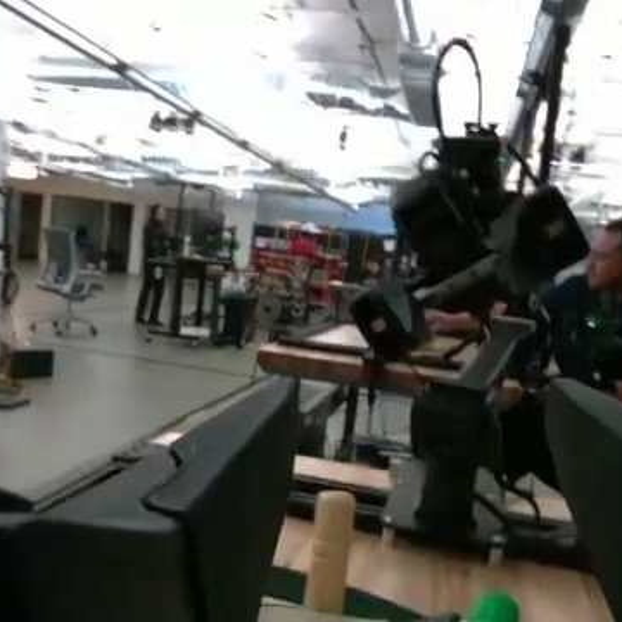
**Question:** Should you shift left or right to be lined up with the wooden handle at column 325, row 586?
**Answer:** left

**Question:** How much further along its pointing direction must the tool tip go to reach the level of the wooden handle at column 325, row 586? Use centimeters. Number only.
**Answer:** 8.4

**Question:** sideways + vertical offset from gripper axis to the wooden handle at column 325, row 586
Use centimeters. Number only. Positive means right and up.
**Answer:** (-3.0, -13.1)

